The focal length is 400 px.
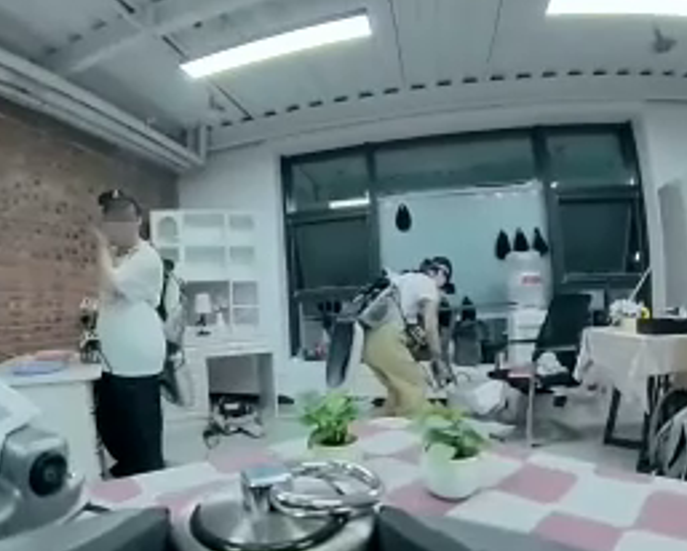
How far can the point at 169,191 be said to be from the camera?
3916 mm

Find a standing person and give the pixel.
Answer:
[132, 341]

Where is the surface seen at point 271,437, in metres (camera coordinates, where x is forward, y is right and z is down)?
(2.693, -0.493, 1.151)

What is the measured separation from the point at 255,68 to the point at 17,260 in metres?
2.261

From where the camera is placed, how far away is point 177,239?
10.906 ft

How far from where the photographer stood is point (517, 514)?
1.009 ft

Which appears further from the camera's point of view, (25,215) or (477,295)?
(477,295)

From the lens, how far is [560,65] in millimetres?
3138

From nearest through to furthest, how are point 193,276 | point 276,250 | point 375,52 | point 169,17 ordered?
point 169,17 < point 375,52 < point 193,276 < point 276,250

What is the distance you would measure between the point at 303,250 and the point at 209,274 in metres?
1.051

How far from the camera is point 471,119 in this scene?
3576 millimetres

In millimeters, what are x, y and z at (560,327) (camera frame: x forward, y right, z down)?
(2729, 1524, 338)

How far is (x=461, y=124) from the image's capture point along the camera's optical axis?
12.068 ft

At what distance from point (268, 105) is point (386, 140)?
1.181m

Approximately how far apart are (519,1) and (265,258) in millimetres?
2847

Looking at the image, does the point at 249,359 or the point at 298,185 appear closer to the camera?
the point at 249,359

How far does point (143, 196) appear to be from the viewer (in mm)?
3492

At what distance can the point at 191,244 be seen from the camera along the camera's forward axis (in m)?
3.384
